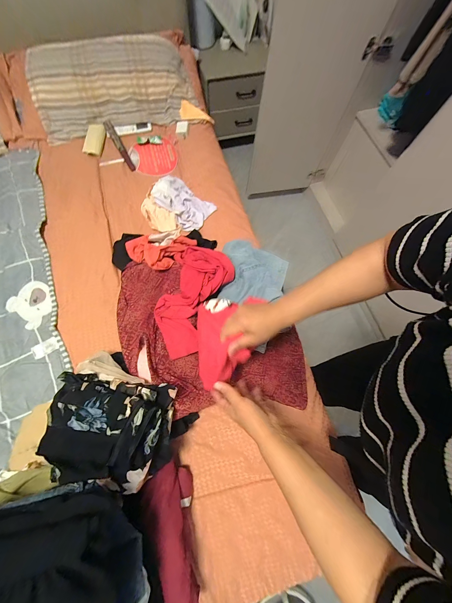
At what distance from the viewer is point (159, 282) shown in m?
0.674

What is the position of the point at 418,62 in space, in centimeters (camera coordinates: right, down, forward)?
(61.7, -76.6, 73.1)

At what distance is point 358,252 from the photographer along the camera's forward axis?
36.2 centimetres

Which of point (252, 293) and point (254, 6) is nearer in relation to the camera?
point (252, 293)

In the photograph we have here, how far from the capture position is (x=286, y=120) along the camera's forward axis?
122.2 cm

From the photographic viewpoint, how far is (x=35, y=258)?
79.9cm

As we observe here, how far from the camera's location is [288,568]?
0.572 metres

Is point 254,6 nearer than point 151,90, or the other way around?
point 151,90

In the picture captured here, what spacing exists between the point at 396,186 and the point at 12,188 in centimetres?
157.4

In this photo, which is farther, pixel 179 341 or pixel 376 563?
pixel 179 341

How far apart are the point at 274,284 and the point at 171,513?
0.606 m

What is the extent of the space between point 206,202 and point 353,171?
1.053m

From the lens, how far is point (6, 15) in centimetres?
118.9

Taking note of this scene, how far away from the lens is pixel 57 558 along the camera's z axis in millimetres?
298

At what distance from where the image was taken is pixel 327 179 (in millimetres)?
1448

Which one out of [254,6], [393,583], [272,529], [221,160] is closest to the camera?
[393,583]

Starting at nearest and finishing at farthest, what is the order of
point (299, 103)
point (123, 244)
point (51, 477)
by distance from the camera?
point (51, 477)
point (123, 244)
point (299, 103)

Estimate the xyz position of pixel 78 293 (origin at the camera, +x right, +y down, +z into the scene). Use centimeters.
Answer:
(-49.6, -2.8, 76.7)

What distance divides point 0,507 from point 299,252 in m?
1.594

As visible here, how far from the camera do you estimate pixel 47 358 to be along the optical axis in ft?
2.267

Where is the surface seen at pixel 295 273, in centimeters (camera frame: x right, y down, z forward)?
(39.8, -15.9, 130.8)

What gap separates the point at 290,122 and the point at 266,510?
1.658m

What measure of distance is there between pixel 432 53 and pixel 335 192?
0.778m
